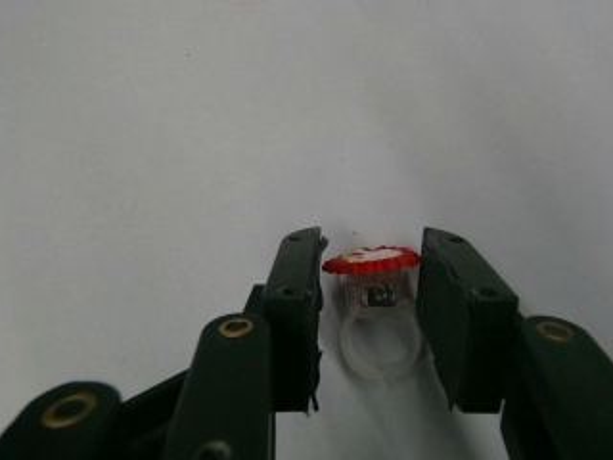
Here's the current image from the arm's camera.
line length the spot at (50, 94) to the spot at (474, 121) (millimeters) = 141
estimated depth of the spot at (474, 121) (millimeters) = 119
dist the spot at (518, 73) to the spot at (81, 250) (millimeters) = 142
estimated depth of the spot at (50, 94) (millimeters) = 147
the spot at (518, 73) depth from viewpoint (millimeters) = 120
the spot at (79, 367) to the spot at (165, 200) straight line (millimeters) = 54
